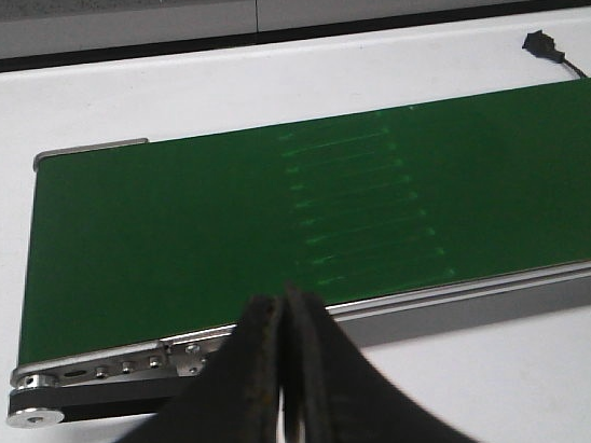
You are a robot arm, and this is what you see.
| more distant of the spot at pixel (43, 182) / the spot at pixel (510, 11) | The spot at pixel (510, 11). |
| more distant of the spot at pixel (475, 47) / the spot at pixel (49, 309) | The spot at pixel (475, 47). |
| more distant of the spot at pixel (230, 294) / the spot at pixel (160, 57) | The spot at pixel (160, 57). |
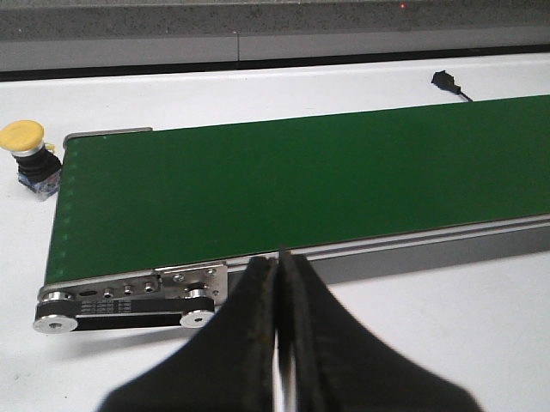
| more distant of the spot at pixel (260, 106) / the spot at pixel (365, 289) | The spot at pixel (260, 106). |
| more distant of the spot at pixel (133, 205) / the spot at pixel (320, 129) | The spot at pixel (320, 129). |
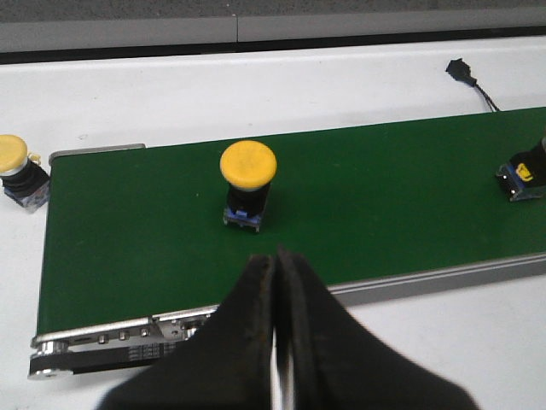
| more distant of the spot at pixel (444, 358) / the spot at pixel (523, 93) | The spot at pixel (523, 93). |
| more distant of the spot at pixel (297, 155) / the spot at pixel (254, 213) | The spot at pixel (297, 155). |
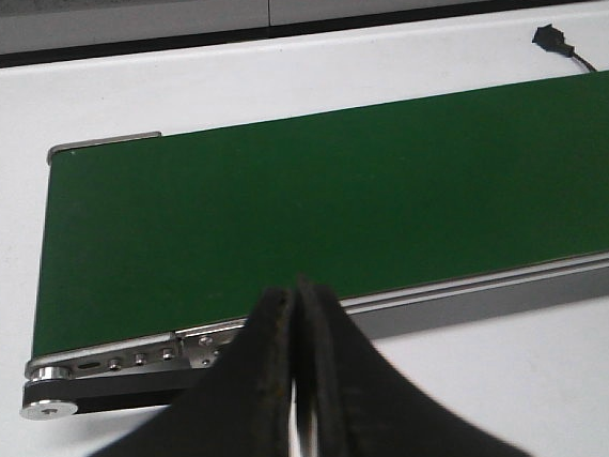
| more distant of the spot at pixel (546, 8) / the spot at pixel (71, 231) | The spot at pixel (546, 8). |
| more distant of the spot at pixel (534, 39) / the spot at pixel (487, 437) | The spot at pixel (534, 39). |
